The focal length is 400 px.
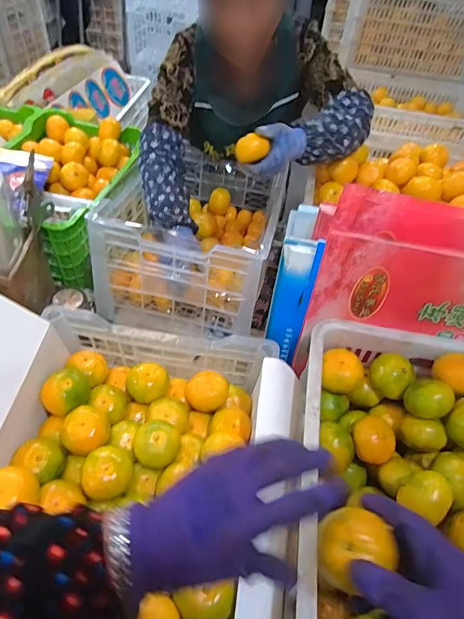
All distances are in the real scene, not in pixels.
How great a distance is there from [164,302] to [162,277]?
0.073 meters

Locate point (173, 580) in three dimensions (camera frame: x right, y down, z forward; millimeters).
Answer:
(-43, 200, 298)

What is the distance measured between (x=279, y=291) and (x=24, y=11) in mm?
2479

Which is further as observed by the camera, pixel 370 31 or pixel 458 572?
pixel 370 31

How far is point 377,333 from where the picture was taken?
2.018 feet

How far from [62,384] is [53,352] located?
0.191ft

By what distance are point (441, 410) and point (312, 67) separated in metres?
0.748

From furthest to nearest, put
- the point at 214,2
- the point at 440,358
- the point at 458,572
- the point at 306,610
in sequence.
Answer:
the point at 214,2 > the point at 440,358 > the point at 306,610 > the point at 458,572

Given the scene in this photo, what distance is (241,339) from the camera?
598mm

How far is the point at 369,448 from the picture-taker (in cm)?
53.4

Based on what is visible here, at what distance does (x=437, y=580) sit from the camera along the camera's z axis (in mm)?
290

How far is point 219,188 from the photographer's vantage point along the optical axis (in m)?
1.091

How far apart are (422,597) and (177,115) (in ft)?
2.984

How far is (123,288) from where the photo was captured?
0.847m

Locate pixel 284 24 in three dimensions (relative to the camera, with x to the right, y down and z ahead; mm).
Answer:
(111, -606, 858)

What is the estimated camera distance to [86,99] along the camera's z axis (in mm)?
1346

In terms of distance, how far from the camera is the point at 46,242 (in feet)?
2.767

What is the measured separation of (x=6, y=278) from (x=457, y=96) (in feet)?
6.431

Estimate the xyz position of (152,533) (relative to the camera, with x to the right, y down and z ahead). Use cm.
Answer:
(-5.8, 16.3, 29.5)

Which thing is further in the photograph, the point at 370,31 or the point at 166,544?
the point at 370,31

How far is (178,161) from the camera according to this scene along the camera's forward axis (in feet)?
2.911

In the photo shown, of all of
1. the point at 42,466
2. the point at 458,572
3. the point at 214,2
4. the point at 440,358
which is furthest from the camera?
the point at 214,2

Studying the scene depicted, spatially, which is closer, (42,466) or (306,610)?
(306,610)
